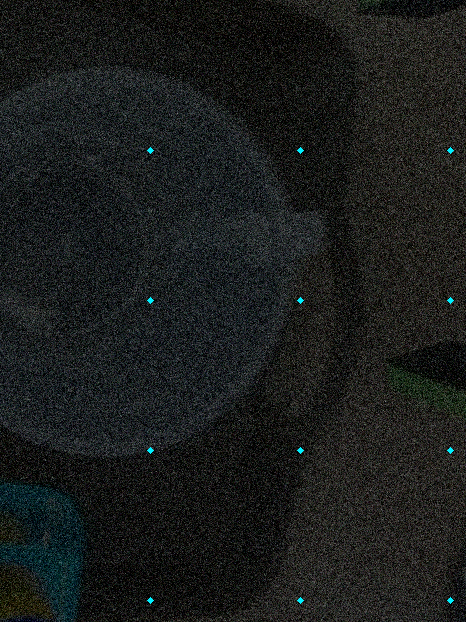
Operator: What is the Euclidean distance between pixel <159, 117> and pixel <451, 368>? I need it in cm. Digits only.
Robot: 10.4
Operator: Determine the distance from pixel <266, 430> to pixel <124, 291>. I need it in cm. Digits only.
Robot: 9.7
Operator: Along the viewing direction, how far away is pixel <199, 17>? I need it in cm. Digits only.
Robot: 24.7
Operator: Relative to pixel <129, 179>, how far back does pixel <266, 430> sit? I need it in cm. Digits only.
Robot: 4.1
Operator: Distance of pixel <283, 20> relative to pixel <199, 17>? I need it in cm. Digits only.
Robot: 3.8
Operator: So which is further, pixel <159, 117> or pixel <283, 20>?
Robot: pixel <283, 20>
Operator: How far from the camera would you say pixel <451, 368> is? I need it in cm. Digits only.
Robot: 12.6
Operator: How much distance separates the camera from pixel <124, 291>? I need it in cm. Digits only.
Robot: 25.9
